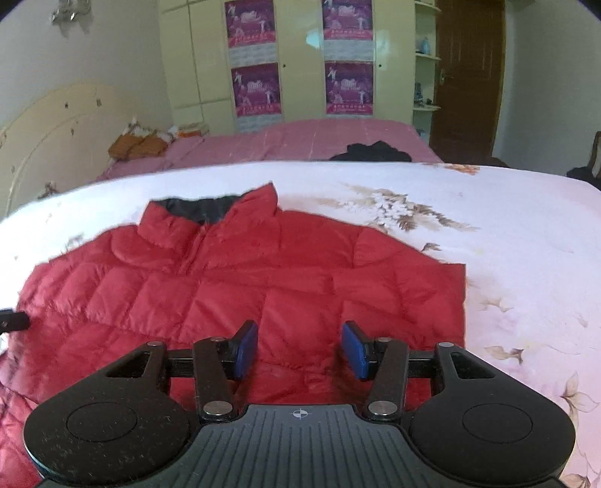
sensor-to-point (322,131) distance (metres): 1.4
depth offset point (308,35) relative to point (103,101) (metres): 0.4
distance camera to point (444,114) (metres): 2.2
point (206,83) depth (from camera) (metres): 1.8
point (400,69) depth from viewpoint (metres): 1.7
Euclidean point (400,69)–point (206,83) (metres): 1.5
